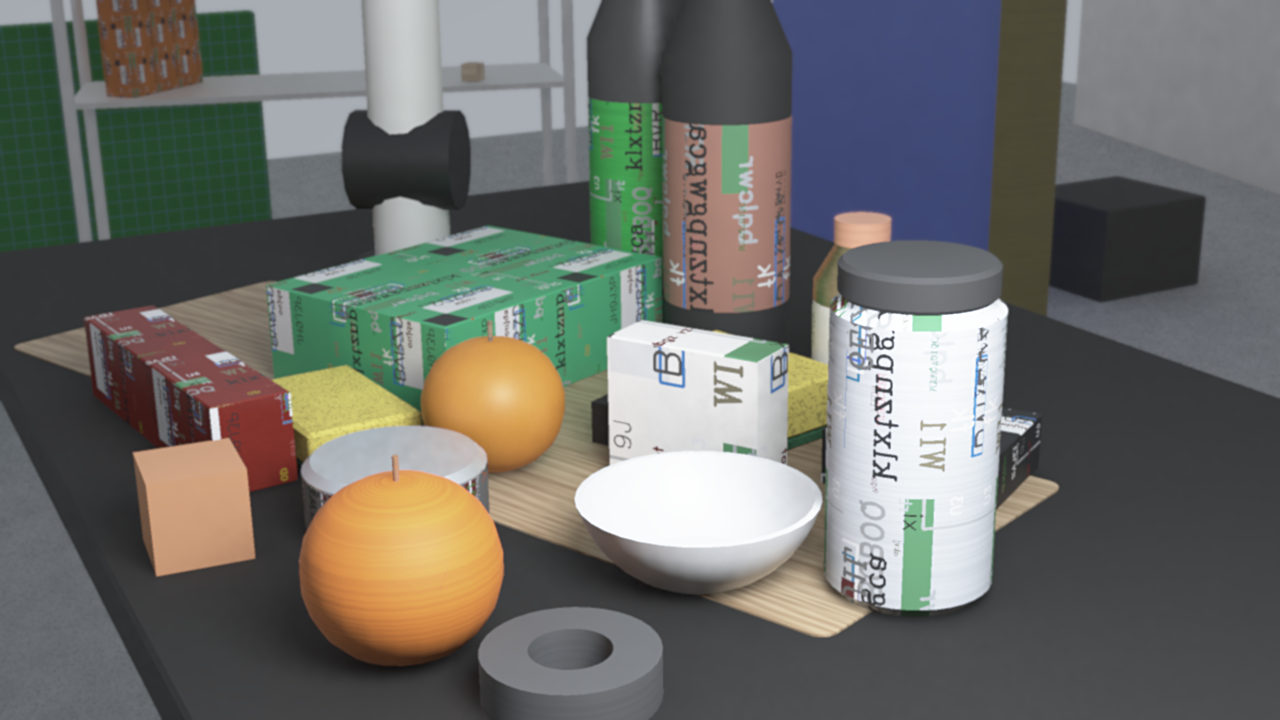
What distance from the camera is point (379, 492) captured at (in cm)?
60.8

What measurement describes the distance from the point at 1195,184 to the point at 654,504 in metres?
4.373

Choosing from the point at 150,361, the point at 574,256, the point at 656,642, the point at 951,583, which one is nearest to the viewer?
the point at 656,642

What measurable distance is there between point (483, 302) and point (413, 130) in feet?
0.649

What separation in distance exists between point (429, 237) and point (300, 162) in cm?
435.5

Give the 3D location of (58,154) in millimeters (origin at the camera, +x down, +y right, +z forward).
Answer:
(-384, -1087, 3013)

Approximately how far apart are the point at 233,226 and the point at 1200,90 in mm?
4215

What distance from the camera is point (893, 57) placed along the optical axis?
134.95 inches

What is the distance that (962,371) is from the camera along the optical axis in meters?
0.621

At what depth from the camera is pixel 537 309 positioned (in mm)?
909

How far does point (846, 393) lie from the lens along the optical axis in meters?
0.640

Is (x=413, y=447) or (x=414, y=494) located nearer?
(x=414, y=494)

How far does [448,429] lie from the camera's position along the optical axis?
2.579 ft

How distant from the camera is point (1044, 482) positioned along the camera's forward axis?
2.598 feet

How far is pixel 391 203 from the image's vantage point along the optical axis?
1062mm

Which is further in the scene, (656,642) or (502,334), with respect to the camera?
(502,334)

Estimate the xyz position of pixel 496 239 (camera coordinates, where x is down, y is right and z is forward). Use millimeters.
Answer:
(-78, -93, 1040)
